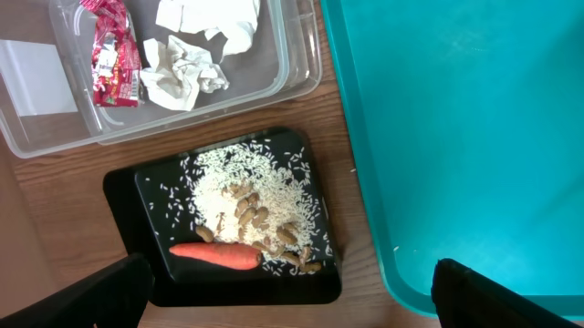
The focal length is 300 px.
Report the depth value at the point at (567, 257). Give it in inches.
About 10.0 inches.
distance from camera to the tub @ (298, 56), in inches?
The depth is 11.3 inches.
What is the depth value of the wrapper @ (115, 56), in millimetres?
326 millimetres from the camera.
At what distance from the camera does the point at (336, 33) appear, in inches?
Roughly 10.3 inches from the viewpoint.
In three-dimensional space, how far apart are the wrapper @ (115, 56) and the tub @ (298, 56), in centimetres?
Approximately 20.7 centimetres.
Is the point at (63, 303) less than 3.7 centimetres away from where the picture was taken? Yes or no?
No.
